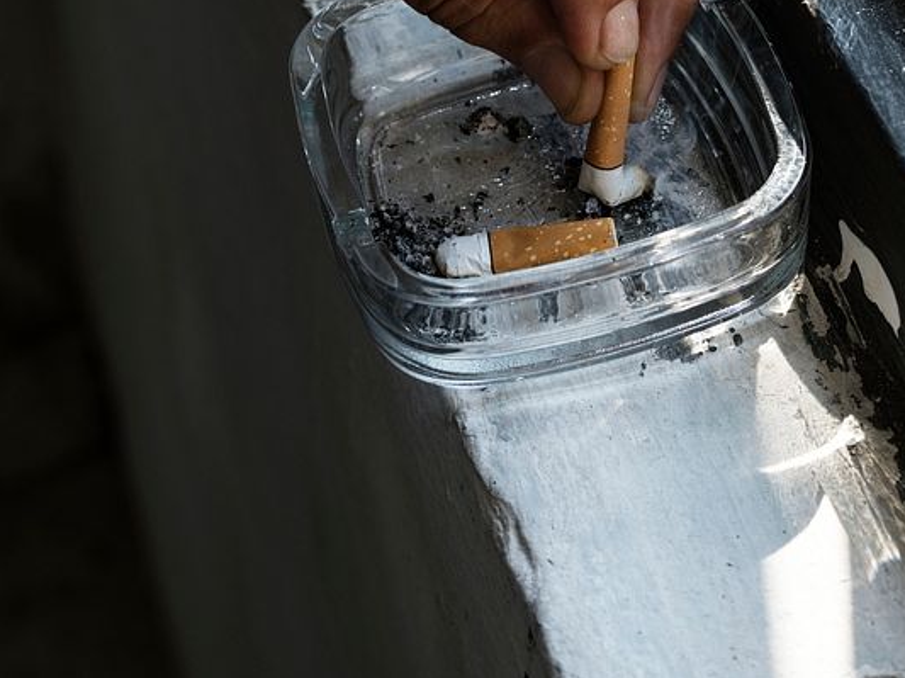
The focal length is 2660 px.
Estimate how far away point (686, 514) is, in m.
0.501
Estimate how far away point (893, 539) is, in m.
0.497
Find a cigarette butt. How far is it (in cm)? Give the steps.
Location: (525, 247)
Edge pixels: (438, 260), (613, 231)
Apparent size = √((613 - 438)² + (260 - 231)²) = 177 px
Real size ≈ 3.5 cm
Distance = focal length · real size / apparent size = 2660 · 3.5 / 177 = 52.6 cm
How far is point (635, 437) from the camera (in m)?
0.514
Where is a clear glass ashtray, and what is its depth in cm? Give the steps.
Location: (520, 170)
Edge pixels: (311, 165), (805, 216)
Apparent size = √((805 - 311)² + (216 - 165)²) = 497 px
Real size ≈ 10.3 cm
Distance = focal length · real size / apparent size = 2660 · 10.3 / 497 = 55.1 cm
